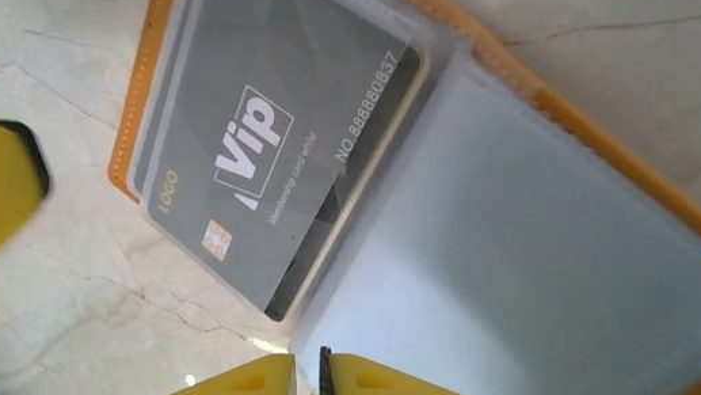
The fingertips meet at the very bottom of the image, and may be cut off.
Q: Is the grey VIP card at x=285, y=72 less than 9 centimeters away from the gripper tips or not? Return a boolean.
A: True
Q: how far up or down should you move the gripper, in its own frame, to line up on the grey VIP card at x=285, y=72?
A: 4.0 centimeters up
